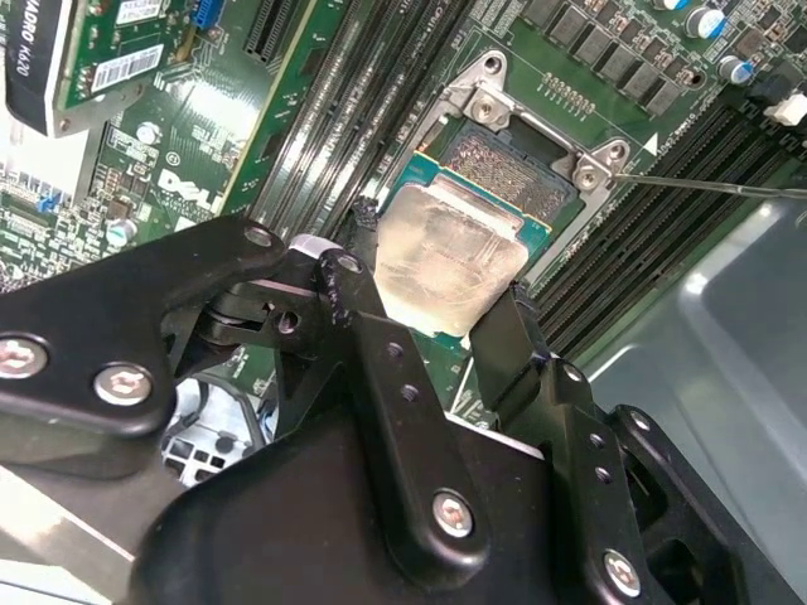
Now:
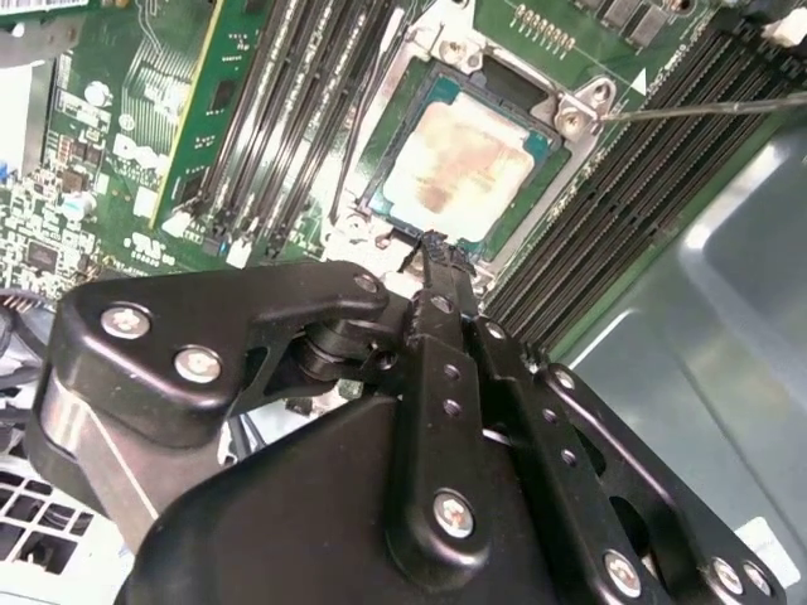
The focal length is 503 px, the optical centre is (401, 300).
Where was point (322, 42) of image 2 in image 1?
[362, 97]
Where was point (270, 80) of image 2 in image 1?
[312, 128]
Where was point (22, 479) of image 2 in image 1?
hidden
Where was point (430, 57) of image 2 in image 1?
[462, 115]
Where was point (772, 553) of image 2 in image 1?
hidden
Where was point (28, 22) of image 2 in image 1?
[111, 89]
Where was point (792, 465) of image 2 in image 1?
[775, 504]
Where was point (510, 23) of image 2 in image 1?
[537, 88]
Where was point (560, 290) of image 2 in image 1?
[567, 324]
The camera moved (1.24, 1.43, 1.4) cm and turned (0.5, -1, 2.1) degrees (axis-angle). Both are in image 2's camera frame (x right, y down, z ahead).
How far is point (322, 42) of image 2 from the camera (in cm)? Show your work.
Match in image 1: (362, 97)
Lens distortion: small
Without the rotation = (362, 97) rotated by (-0.5, 1, -2.1) degrees = (364, 104)
Parallax in y = 104 - 42 = 62 px
Pixels from centre = 104 - 300 = -196 px
Depth = (focal length * move down - pixels from centre * move ahead) / parallax = (503 * 1.43 - (-196) * 1.4) / 62 = (719.29 - (-274.4)) / 62 = 993.69 / 62 = 16.0 cm
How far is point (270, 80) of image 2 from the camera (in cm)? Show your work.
Match in image 1: (312, 128)
Lens distortion: small
Without the rotation = (312, 128) rotated by (-0.5, 1, -2.1) degrees = (315, 137)
Parallax in y = 137 - 80 = 57 px
Pixels from centre = 137 - 300 = -163 px
Depth = (focal length * move down - pixels from centre * move ahead) / parallax = (503 * 1.43 - (-163) * 1.4) / 57 = (719.29 - (-228.2)) / 57 = 947.49 / 57 = 16.6 cm
